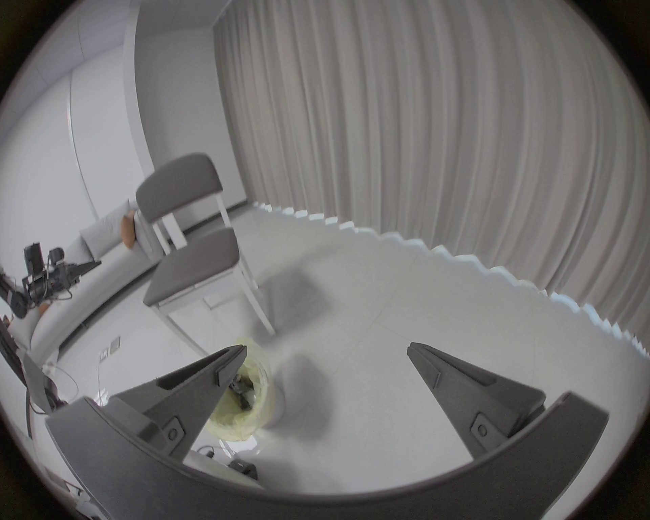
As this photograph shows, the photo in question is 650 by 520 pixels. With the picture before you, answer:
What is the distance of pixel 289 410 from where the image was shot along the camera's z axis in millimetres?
501

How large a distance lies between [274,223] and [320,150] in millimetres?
869

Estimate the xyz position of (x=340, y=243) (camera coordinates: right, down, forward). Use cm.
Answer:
(11.8, -11.7, 130.1)

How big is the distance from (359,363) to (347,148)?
134.2 centimetres

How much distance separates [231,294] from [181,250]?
475 mm

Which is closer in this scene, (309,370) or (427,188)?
(309,370)

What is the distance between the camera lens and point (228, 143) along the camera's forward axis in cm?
210.6

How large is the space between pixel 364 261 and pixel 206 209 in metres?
2.371

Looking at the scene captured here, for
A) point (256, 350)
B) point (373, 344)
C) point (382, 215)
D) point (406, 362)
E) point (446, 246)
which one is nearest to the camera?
point (256, 350)

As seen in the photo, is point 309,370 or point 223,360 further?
point 309,370

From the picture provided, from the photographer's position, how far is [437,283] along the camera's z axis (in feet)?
2.826

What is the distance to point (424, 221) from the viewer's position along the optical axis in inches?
41.09

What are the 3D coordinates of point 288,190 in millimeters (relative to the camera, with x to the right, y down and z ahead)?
(-388, -749, 1801)

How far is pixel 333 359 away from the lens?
0.644 metres

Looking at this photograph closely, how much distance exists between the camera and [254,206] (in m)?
2.442

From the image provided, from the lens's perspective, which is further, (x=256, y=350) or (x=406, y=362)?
(x=406, y=362)

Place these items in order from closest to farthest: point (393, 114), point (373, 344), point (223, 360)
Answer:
point (223, 360), point (373, 344), point (393, 114)

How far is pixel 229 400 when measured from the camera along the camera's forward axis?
16.87 inches

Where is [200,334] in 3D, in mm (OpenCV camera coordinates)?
(-678, 407, 793)

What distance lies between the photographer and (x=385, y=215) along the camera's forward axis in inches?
48.54

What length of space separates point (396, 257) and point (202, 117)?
2970mm

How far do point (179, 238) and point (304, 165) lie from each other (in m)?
1.458

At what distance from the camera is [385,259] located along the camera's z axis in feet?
3.572
